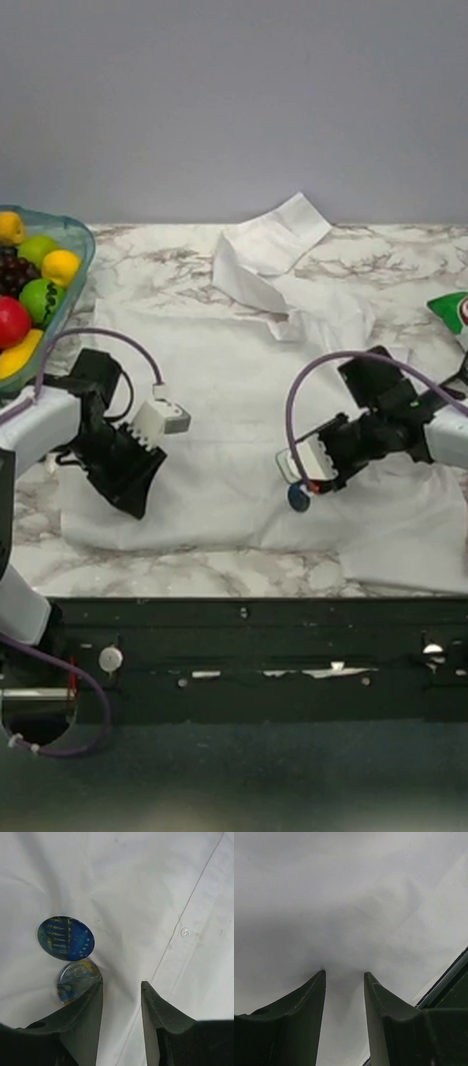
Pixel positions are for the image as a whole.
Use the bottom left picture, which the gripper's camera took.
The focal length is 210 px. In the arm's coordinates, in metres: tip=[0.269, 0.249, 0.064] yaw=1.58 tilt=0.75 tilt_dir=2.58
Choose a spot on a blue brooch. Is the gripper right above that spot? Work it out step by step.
Blue brooch: pixel (65, 938)
Going straight down, the gripper lands at: (100, 969)
Offset right in the picture ≈ -0.029 m
Offset up in the picture ≈ 0.030 m
Picture right, in the arm's axes = (cos(yaw), sin(yaw)) = (cos(1.58), sin(1.58)) = (-0.009, 1.000)
Picture up, in the arm's axes = (-sin(yaw), cos(yaw)) = (-1.000, -0.009)
Move = offset right × picture right + offset up × picture up = -0.029 × (-0.009, 1.000) + 0.030 × (-1.000, -0.009) = (-0.030, -0.029) m
Goal = tip + move = (0.269, 0.249) + (-0.030, -0.029) = (0.239, 0.220) m
Length of the move = √((-0.030)² + (-0.029)²) = 0.042 m
Lined up (within 0.02 m)? 0.042 ≥ 0.02, so no
